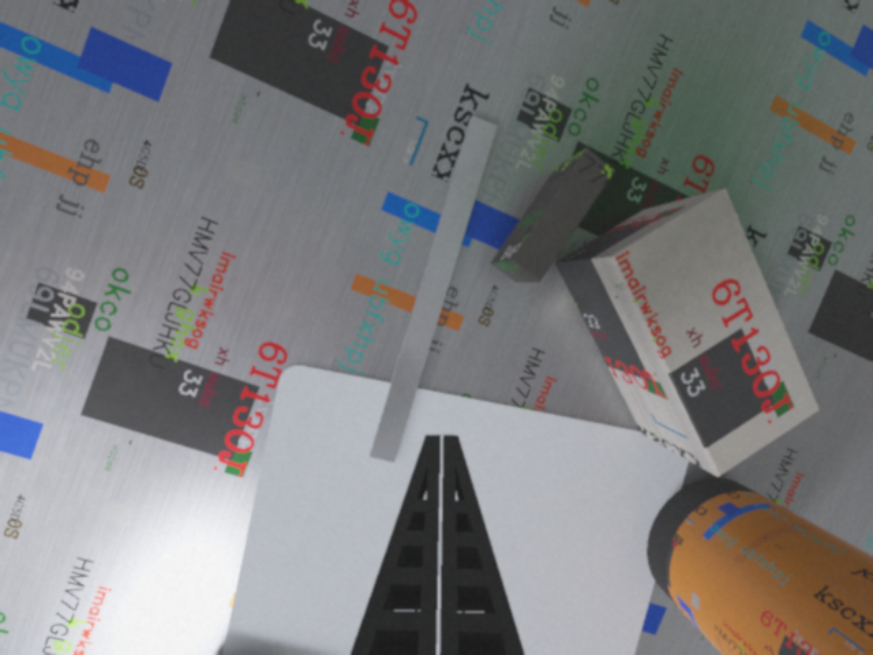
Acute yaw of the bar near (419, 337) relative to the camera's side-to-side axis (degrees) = 73
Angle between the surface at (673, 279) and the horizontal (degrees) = 0
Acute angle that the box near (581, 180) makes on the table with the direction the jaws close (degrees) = 56
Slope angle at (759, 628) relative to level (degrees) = 90
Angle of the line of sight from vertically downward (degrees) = 10
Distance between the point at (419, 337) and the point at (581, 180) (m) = 0.09
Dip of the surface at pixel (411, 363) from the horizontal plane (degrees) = 0
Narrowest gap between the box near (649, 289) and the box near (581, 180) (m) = 0.01
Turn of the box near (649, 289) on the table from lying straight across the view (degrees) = 60
